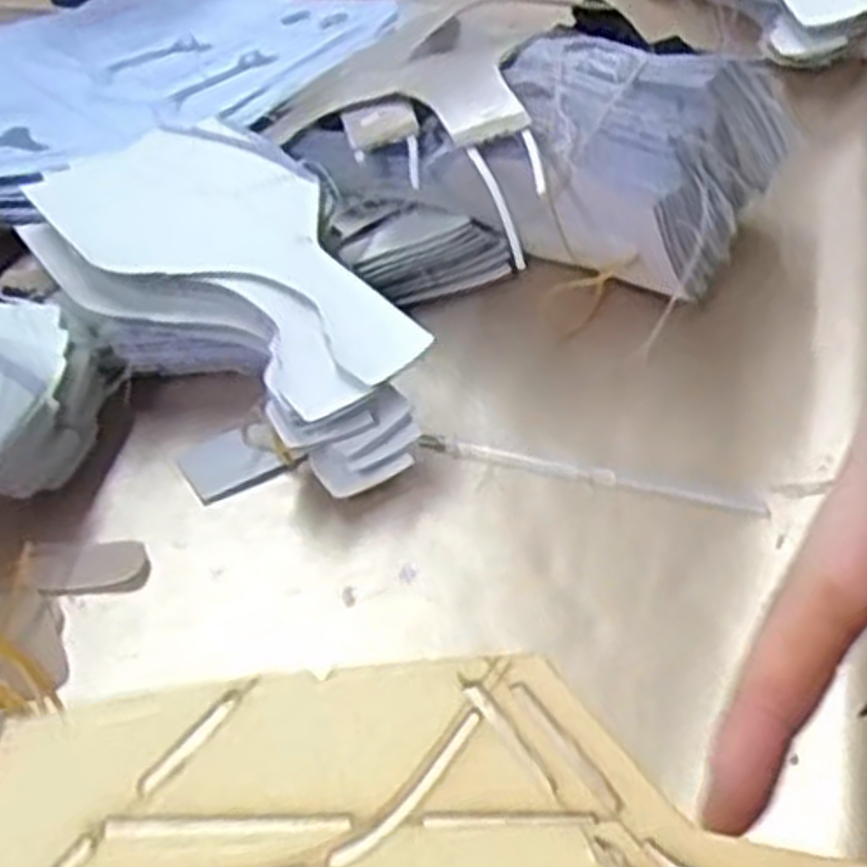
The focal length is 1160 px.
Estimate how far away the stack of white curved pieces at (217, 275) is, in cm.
44.0
